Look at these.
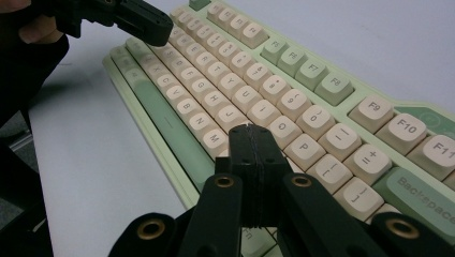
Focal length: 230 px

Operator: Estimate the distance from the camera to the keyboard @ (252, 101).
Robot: The camera is 165 mm from the keyboard @ (252, 101).
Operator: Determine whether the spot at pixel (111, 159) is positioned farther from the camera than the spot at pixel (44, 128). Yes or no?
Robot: No.
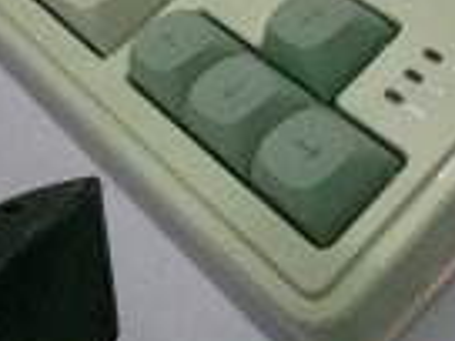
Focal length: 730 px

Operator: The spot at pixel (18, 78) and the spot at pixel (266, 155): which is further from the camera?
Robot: My answer is the spot at pixel (18, 78).
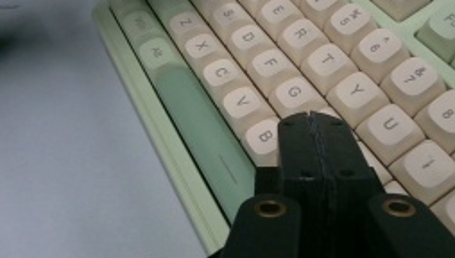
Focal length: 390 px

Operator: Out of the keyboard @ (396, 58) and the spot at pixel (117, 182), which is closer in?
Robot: The keyboard @ (396, 58).
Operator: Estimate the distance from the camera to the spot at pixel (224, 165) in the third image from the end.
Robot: It's about 83 mm away.
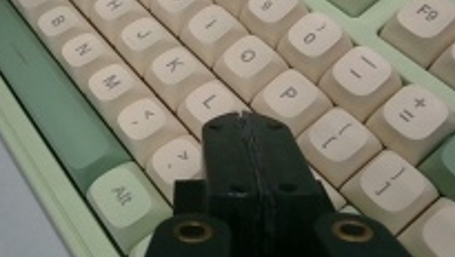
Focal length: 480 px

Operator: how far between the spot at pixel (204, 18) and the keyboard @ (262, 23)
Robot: About 20 mm apart.
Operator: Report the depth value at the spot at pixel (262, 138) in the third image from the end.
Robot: It's roughly 119 mm from the lens.
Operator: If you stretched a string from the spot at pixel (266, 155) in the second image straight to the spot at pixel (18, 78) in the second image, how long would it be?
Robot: I get 93 mm.
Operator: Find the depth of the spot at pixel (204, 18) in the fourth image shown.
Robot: Depth: 162 mm.
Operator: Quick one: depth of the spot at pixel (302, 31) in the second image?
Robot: Around 124 mm.
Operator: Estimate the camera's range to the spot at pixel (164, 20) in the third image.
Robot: 195 mm or so.
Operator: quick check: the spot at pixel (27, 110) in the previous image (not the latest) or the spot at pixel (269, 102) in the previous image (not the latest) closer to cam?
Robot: That's the spot at pixel (269, 102) in the previous image (not the latest).
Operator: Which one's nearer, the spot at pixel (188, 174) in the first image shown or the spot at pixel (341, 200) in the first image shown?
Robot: Going with the spot at pixel (341, 200) in the first image shown.
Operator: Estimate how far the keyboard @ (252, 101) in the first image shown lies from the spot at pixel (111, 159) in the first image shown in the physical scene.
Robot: Roughly 130 mm in a straight line.
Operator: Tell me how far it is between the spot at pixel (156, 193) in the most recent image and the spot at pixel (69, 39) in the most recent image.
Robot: I'd say 69 mm.
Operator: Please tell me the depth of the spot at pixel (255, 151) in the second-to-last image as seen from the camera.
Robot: 143 mm, roughly.
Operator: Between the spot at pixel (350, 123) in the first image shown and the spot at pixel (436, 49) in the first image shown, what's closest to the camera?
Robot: Should be the spot at pixel (350, 123) in the first image shown.
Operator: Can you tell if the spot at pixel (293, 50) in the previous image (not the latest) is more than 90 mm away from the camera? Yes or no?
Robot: Yes.
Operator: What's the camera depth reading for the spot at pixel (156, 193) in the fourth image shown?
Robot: I'd estimate 136 mm.
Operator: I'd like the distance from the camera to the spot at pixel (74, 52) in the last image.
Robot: I'd estimate 163 mm.
